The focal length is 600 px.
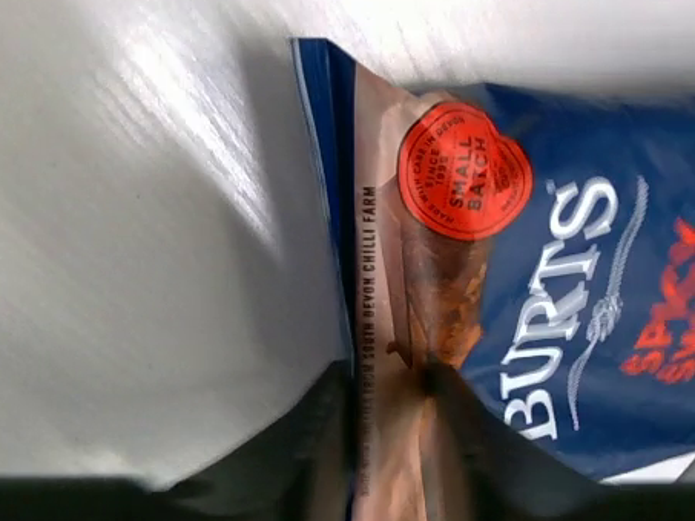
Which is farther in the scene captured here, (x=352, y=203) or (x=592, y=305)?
(x=592, y=305)

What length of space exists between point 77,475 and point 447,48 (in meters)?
0.127

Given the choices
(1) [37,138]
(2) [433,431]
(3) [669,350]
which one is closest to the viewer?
(1) [37,138]

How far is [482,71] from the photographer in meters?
0.149

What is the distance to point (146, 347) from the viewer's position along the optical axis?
5.17 inches

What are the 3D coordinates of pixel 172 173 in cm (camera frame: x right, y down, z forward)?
(-3.5, -1.7, 12.5)

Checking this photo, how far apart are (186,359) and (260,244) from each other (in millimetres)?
30

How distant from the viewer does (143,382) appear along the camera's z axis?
13.3 centimetres

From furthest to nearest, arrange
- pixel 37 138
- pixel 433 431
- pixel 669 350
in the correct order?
pixel 669 350, pixel 433 431, pixel 37 138

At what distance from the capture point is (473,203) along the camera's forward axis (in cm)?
12.1

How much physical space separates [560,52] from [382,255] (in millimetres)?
82

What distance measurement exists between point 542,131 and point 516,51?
36 mm

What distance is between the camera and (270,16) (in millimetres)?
125

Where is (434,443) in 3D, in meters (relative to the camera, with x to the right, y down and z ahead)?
(0.021, 0.043, 0.137)

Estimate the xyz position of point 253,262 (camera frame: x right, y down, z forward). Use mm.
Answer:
(-21, 1, 137)

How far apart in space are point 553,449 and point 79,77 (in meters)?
0.146

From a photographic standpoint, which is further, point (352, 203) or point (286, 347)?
point (286, 347)

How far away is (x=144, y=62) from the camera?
0.118 metres

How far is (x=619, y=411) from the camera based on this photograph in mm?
168

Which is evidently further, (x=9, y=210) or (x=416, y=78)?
(x=416, y=78)

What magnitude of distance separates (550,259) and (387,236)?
1.63 inches

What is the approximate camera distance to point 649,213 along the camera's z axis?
0.142m

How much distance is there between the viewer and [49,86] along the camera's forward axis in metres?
0.113
